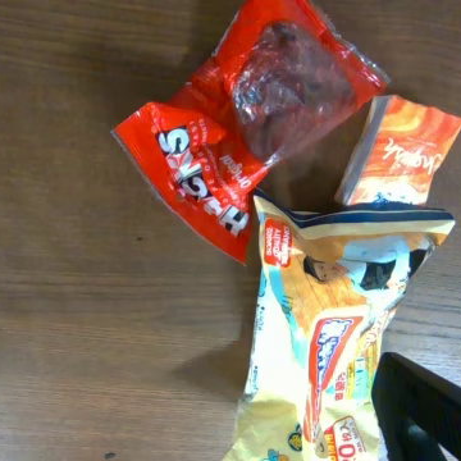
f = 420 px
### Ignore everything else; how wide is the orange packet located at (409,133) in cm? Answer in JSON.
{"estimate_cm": 5.2}

